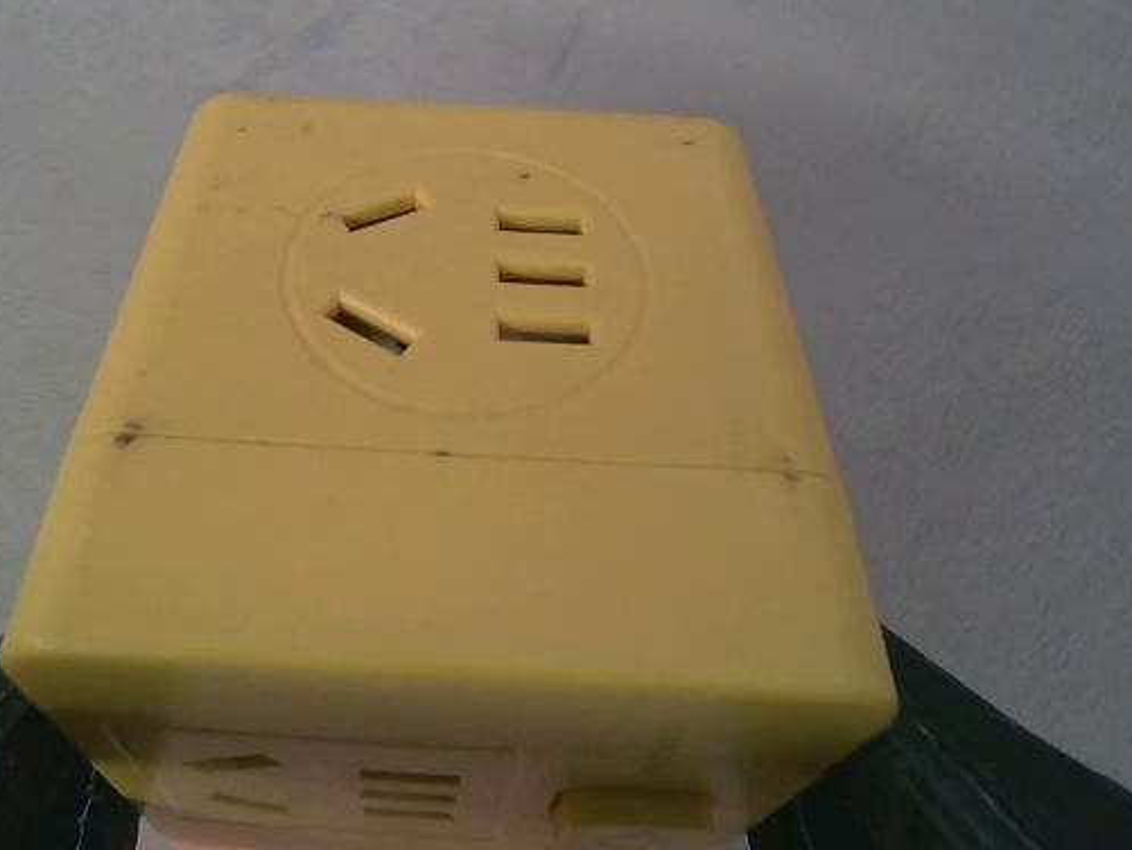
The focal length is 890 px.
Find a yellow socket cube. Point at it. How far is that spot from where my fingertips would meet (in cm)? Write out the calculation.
Where the fingertips would meet: pixel (442, 610), depth ≈ 9.6 cm
Yellow socket cube: pixel (448, 539), depth ≈ 5.9 cm
Forward = object depth - fingertip depth = 5.9 - 9.6 = -3.7 cm
Right of the fingertips ≈ 0.0 cm
Down from the fingertips ≈ -1.8 cm
Straight-line distance = √(forward² + right² + down²) = √((-3.7)² + 0.0² + (-1.8)²) = 4.1 cm
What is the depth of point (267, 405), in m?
0.065
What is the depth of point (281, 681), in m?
0.054
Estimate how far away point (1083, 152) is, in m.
0.179
